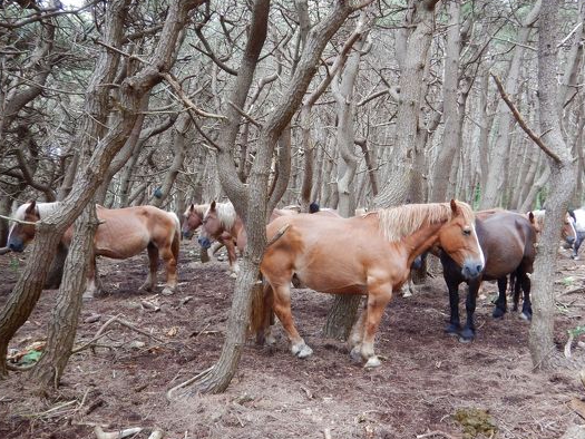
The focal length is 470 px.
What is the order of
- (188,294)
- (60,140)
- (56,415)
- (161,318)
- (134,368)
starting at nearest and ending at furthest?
(56,415) < (134,368) < (161,318) < (188,294) < (60,140)

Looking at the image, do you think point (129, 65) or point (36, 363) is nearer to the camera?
point (36, 363)

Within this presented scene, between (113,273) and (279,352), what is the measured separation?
7154mm

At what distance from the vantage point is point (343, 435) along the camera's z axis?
3847 mm

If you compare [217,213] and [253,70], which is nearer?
[253,70]

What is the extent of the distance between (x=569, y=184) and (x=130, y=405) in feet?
15.9

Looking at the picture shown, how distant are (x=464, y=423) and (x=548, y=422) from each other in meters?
0.73

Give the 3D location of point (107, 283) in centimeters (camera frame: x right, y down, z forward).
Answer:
(-395, 137, 1034)

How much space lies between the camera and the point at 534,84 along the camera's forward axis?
21046 mm

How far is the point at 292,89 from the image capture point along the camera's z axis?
4081 millimetres

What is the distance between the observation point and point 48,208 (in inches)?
369

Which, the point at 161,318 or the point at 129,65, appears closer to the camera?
the point at 129,65

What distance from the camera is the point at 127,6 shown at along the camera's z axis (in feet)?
16.7

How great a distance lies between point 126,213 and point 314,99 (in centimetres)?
650

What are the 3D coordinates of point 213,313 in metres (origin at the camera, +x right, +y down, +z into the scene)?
(-1.27, 1.52, 7.68)

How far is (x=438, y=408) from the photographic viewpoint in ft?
14.4

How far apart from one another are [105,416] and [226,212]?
23.1 feet

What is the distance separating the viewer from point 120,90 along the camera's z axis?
4.23 metres

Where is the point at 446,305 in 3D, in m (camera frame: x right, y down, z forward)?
(2.74, 1.53, 8.29)

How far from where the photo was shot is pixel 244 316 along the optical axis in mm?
4352

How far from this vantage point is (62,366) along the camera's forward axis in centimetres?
440

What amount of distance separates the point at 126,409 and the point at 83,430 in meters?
0.42

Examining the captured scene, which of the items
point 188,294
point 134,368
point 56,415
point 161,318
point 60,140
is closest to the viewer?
point 56,415
